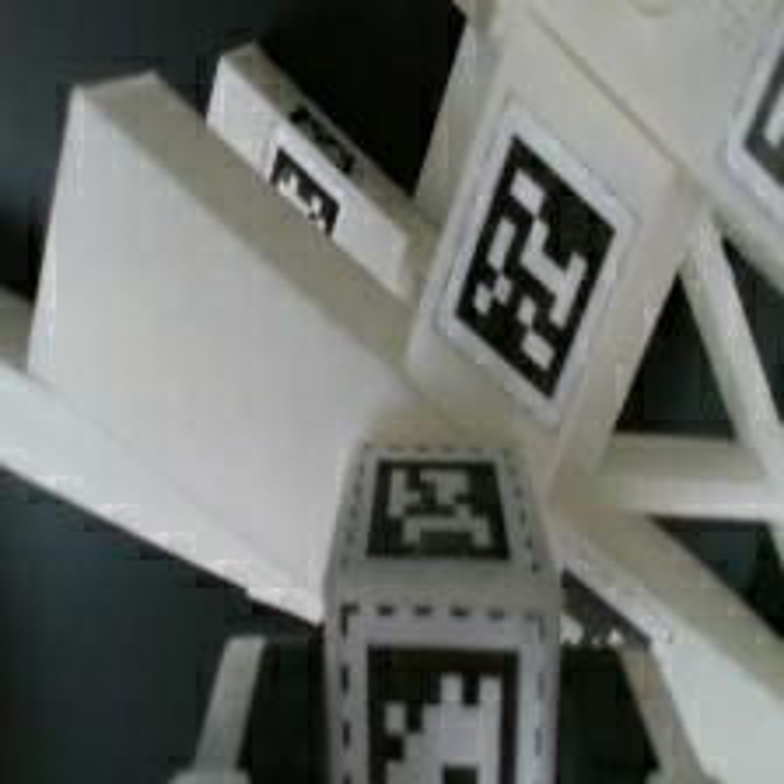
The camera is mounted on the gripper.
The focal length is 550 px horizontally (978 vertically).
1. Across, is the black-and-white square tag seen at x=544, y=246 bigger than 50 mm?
Nope
